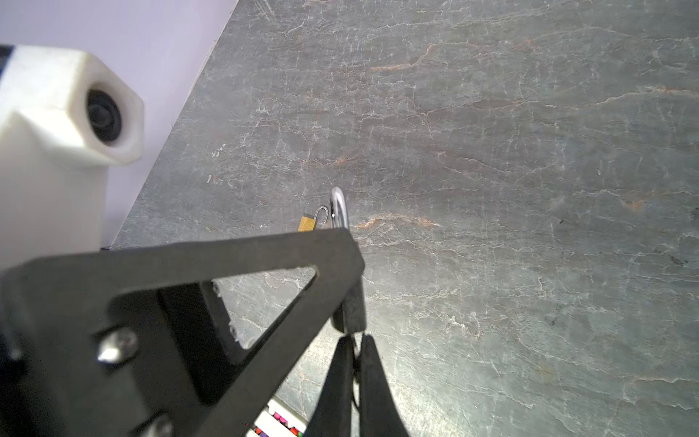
Tell me the distance from the viewpoint to the gray table at [530, 152]. (Unit: m) Roughly is fine.
Answer: 0.33 m
